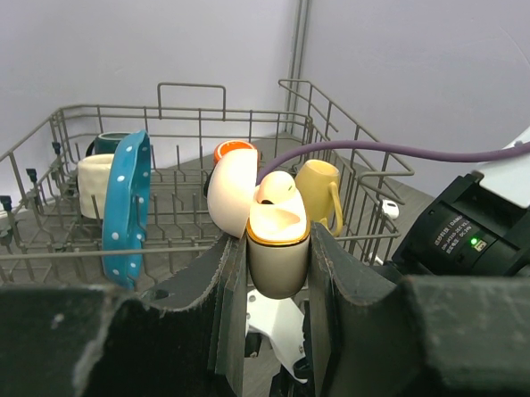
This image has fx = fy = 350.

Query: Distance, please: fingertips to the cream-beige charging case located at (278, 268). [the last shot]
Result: 3.5 cm.
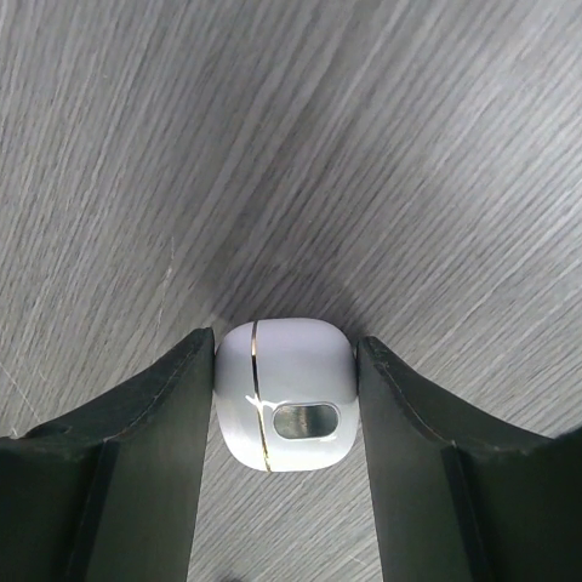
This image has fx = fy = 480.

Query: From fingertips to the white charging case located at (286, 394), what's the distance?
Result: 1.8 cm.
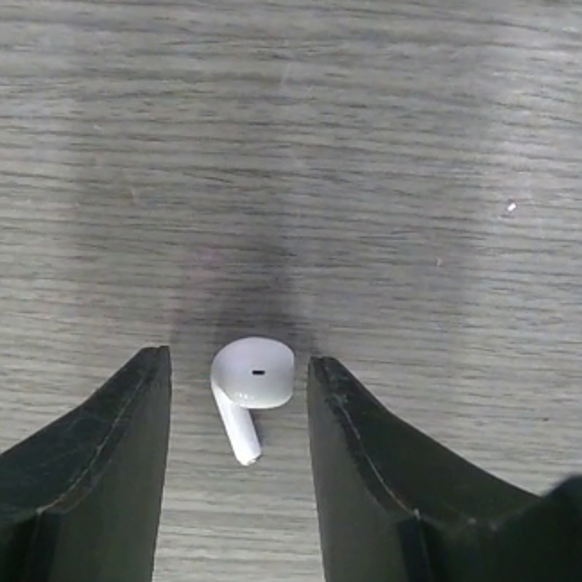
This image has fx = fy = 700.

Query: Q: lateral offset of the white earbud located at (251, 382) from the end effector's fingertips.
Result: Right: 0.3 cm.
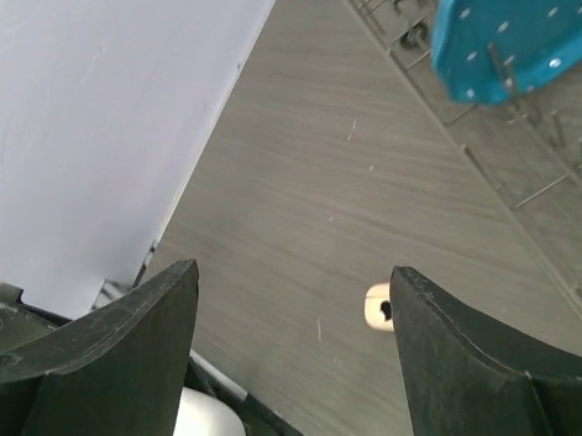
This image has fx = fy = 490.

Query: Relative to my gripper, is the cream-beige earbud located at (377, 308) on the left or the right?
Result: Right.
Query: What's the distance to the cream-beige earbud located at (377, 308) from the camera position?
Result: 45.7 cm.
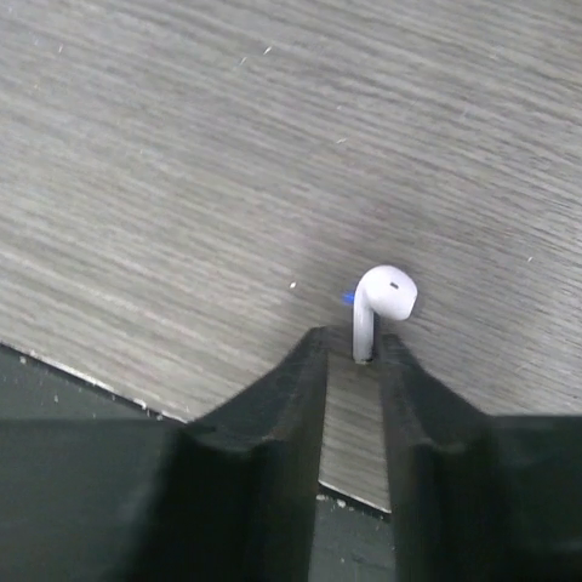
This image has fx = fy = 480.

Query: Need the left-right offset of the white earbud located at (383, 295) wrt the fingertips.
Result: Right: 0.9 cm.
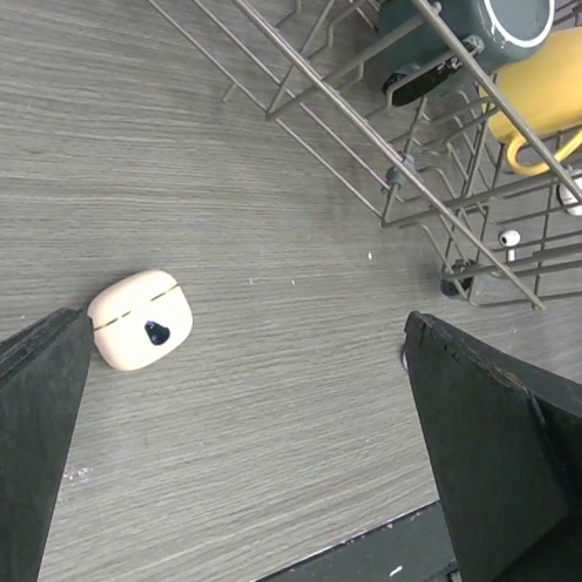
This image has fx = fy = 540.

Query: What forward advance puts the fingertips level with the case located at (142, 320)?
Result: 6.7 cm.
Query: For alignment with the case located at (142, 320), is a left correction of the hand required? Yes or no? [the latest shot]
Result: Yes.
